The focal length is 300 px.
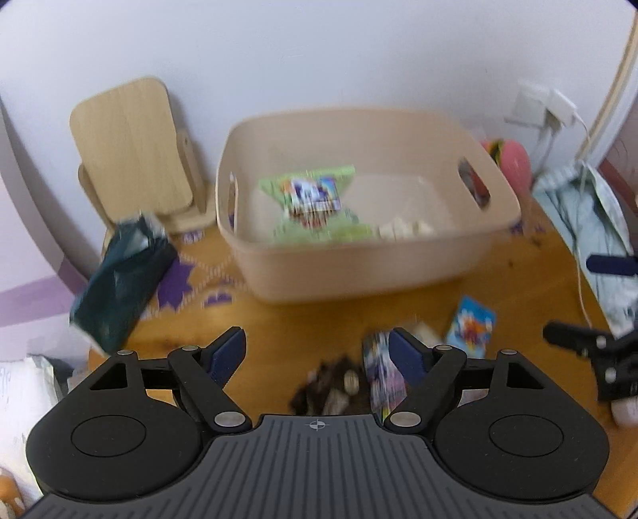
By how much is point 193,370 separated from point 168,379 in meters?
0.013

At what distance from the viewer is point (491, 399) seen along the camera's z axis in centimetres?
6.3

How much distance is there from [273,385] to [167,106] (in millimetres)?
344

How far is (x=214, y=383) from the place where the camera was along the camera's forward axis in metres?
0.076

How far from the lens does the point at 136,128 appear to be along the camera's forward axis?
26.9cm

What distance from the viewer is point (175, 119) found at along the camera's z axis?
292mm

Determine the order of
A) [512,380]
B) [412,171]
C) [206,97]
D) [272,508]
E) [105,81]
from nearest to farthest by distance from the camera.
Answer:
[272,508] → [512,380] → [105,81] → [206,97] → [412,171]

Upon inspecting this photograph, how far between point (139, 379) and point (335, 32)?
0.418 meters

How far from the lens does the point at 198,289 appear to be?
0.362m

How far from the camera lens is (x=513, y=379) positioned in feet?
0.253

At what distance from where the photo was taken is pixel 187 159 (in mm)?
332

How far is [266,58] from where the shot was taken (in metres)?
0.296

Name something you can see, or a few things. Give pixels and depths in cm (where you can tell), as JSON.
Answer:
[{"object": "blue card box", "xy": [471, 323], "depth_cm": 30.9}, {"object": "dark green bag", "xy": [120, 280]}, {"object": "beige bin", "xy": [359, 272]}, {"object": "colourful packet", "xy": [383, 375], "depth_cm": 27.2}, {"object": "green snack packet", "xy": [315, 200]}, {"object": "wooden stand", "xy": [136, 148], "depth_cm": 28.6}]

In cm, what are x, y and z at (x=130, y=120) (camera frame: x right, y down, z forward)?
(-22.0, -16.9, 25.6)

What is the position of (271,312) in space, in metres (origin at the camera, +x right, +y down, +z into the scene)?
(-0.060, 0.053, 0.350)

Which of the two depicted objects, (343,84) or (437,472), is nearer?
(437,472)

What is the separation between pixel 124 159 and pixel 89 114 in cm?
7.9

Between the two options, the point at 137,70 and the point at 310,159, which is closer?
the point at 137,70
